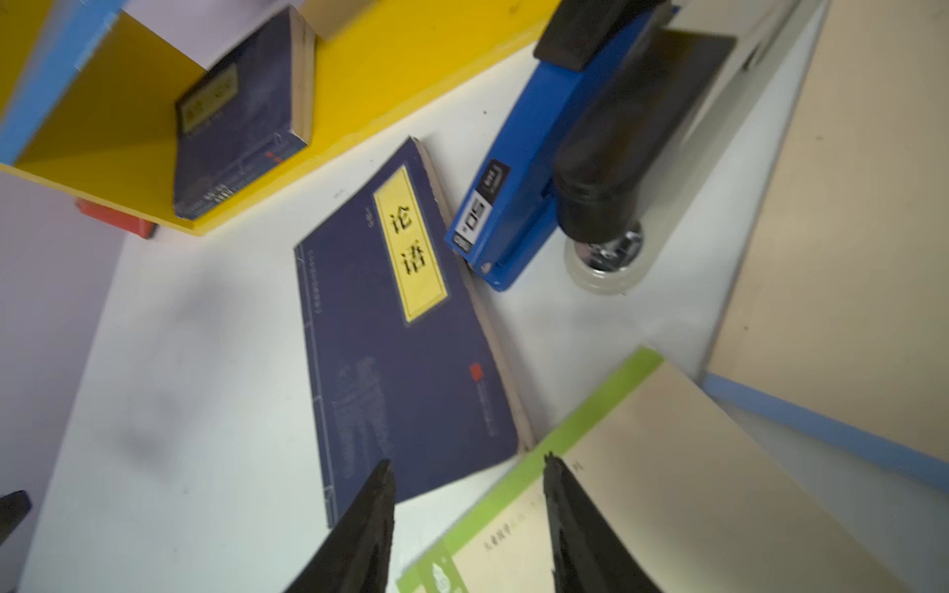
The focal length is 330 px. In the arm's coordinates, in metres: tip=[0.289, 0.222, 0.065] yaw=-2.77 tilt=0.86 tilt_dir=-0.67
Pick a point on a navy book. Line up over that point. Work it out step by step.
Navy book: pixel (416, 402)
Where the gripper would land: (532, 448)
Gap right in the picture ≈ -0.059 m
Gap up in the picture ≈ 0.016 m
Picture right, in the arm's axes = (cos(yaw), sin(yaw)) = (cos(-2.77), sin(-2.77)) = (-0.932, -0.363)
Picture up, in the arm's axes = (-sin(yaw), cos(yaw)) = (0.363, -0.932)
Move = gap right · picture right + gap up · picture up = -0.059 · (-0.932, -0.363) + 0.016 · (0.363, -0.932) = (0.061, 0.007) m
Goal = tip + move = (0.289, 0.222) + (0.061, 0.007) = (0.350, 0.229) m
Distance to move = √(0.061² + 0.007²) = 0.061 m
Lined up already (within 0.02 m)? 0.061 ≥ 0.02, so no
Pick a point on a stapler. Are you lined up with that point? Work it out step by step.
Stapler: pixel (640, 93)
Where the gripper would land: (532, 448)
Gap right in the picture ≈ 0.055 m
Gap up in the picture ≈ 0.103 m
Picture right, in the arm's axes = (cos(yaw), sin(yaw)) = (cos(-2.77), sin(-2.77)) = (-0.932, -0.363)
Picture up, in the arm's axes = (-sin(yaw), cos(yaw)) = (0.363, -0.932)
Move = gap right · picture right + gap up · picture up = 0.055 · (-0.932, -0.363) + 0.103 · (0.363, -0.932) = (-0.014, -0.116) m
Goal = tip + move = (0.289, 0.222) + (-0.014, -0.116) = (0.275, 0.106) m
Distance to move = √((-0.014)² + (-0.116)²) = 0.117 m
Lined up (within 0.02 m)? 0.117 ≥ 0.02, so no
